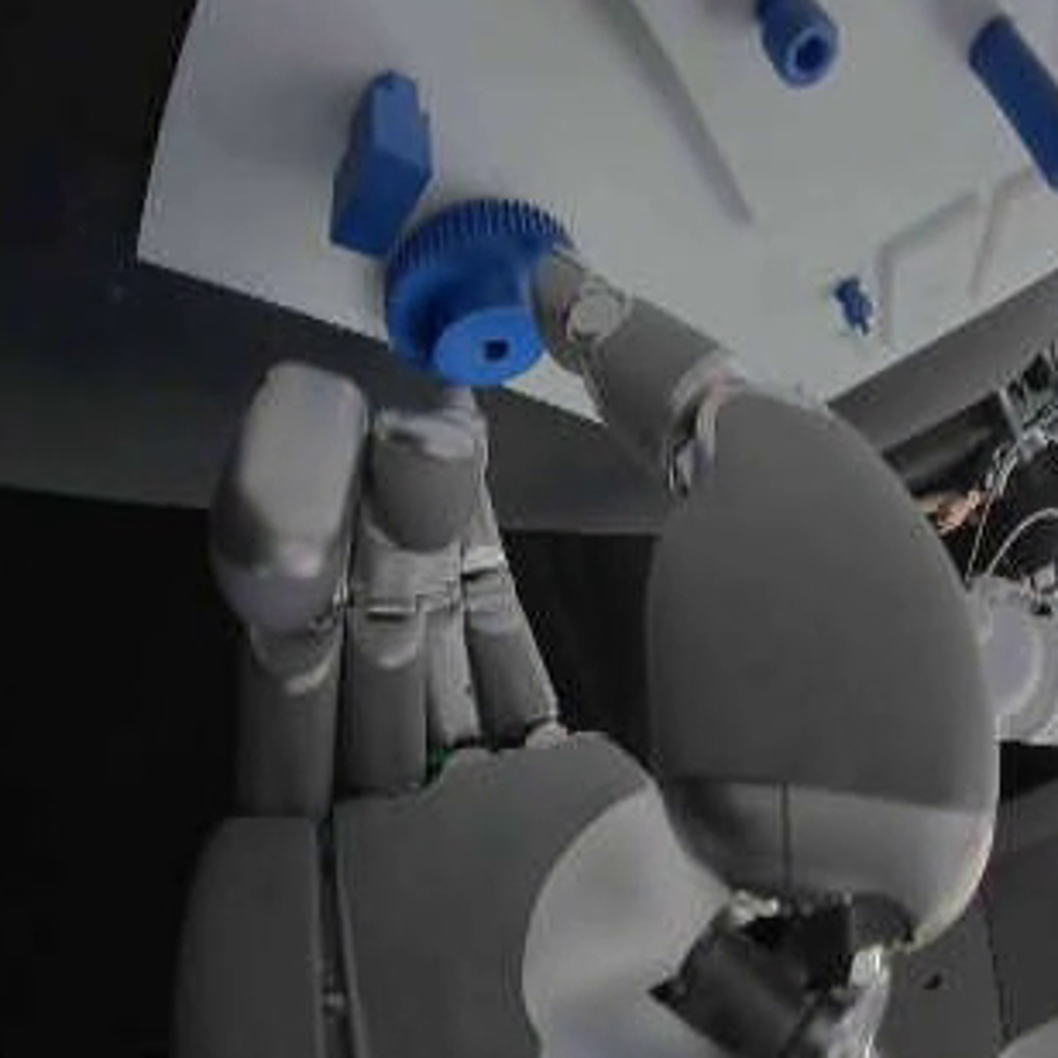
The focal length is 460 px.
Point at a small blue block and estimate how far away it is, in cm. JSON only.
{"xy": [383, 173], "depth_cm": 6.9}
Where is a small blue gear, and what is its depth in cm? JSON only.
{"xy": [458, 293], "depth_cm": 11.5}
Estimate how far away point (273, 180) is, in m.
0.087
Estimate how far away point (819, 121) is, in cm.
9.8
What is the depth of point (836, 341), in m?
0.240
